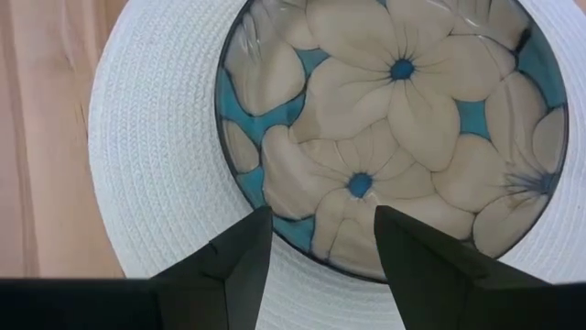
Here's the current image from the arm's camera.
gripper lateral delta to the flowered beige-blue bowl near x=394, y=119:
5.3 centimetres to the right.
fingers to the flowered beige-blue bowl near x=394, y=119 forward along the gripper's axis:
9.4 centimetres.
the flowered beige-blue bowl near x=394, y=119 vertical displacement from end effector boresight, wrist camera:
1.7 centimetres up.
